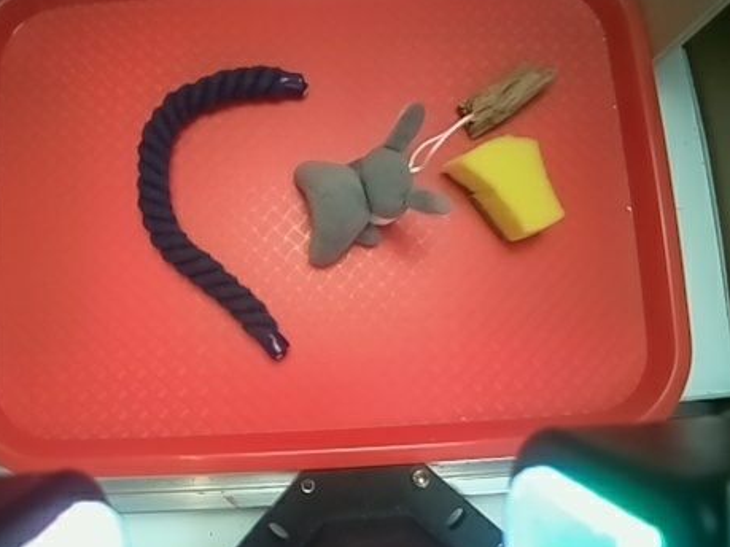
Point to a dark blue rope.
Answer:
(156,194)

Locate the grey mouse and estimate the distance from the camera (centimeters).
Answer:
(366,204), 28.8 centimeters

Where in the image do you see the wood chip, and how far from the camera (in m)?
[506, 93], 0.315 m

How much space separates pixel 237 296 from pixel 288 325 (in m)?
0.033

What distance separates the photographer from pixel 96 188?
0.298 metres

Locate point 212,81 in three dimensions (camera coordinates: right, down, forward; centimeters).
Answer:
(-8.8, -11.2, 30.6)

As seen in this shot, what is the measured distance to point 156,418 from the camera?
0.277 metres

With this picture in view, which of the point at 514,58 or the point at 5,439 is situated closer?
the point at 5,439

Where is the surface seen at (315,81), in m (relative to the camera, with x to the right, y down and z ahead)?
(-0.029, -0.115, 0.321)

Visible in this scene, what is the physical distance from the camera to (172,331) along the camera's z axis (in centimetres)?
28.7

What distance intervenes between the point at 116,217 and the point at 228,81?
10.2 cm

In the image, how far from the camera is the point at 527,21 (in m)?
0.340

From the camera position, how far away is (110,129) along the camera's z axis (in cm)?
30.5

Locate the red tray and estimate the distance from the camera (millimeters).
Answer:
(317,409), 285 millimeters

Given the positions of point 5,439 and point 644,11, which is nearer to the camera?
point 5,439

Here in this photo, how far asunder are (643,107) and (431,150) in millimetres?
128

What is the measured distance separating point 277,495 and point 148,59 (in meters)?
0.269

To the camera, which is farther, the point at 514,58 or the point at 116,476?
the point at 514,58

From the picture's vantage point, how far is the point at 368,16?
1.088ft

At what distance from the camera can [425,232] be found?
309 millimetres

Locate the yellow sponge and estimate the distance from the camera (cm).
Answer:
[509,191], 29.3 cm

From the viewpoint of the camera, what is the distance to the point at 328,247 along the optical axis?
293mm
